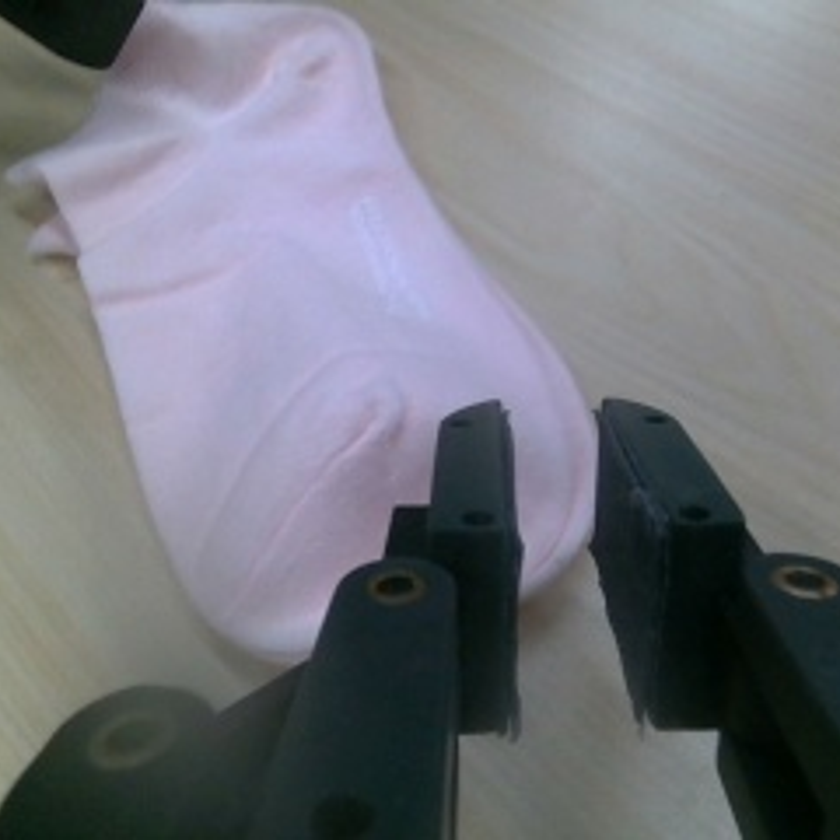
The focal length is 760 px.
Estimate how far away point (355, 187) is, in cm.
18.9
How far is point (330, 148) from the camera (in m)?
0.196
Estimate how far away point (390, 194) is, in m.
0.187
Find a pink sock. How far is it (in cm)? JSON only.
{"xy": [309, 323], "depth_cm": 16.1}
